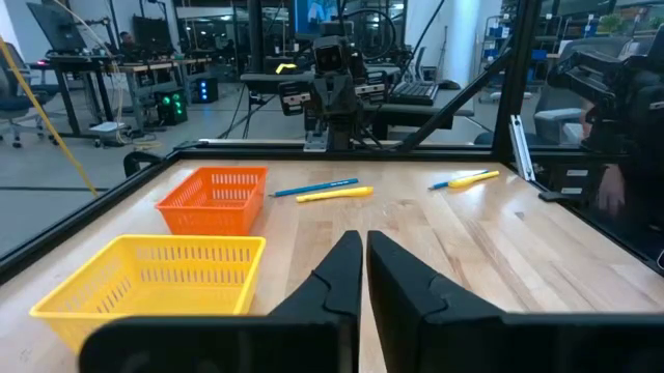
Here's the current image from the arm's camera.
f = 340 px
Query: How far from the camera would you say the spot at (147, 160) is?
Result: About 67.7 centimetres
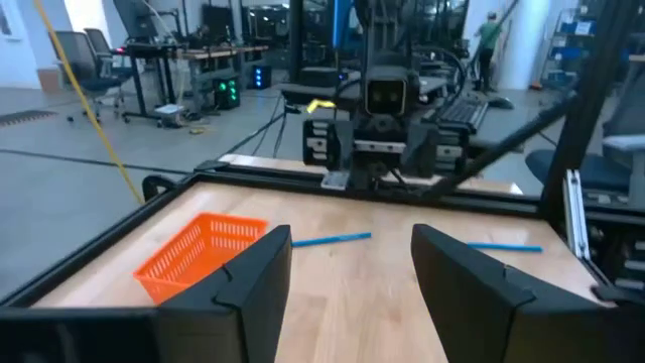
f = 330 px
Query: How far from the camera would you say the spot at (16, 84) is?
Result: About 485.5 centimetres
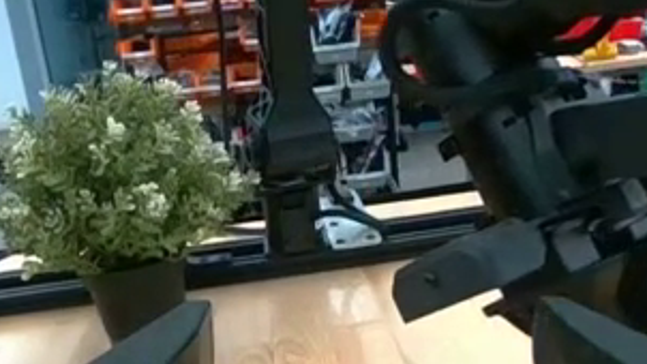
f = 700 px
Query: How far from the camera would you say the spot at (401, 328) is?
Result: About 54.4 centimetres
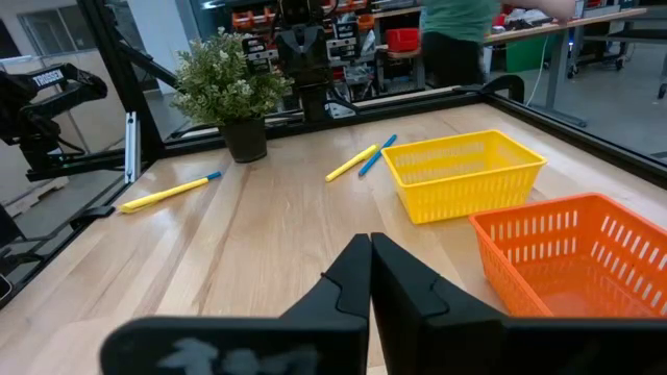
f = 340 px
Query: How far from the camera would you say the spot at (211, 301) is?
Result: About 31.5 centimetres
